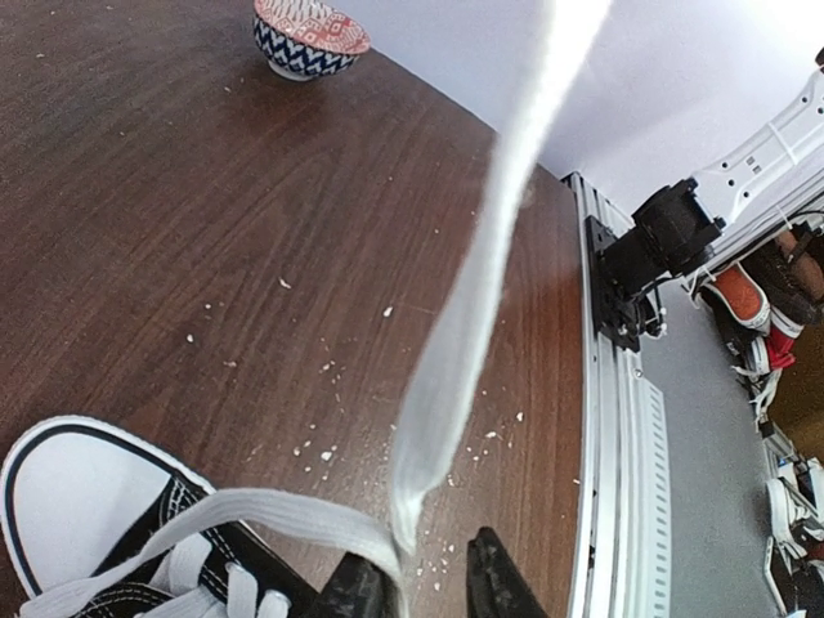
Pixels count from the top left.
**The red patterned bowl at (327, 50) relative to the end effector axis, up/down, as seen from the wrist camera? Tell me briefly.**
I'd say 16.5 cm up.

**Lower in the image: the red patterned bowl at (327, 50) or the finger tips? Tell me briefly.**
In the image, the finger tips appear lower than the red patterned bowl at (327, 50).

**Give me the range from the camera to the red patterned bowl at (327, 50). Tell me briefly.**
Approximately 30.5 cm.

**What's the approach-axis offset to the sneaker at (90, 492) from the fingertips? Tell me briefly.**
1.2 cm.

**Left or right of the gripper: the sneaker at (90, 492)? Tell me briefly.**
Pretty sure it's left.

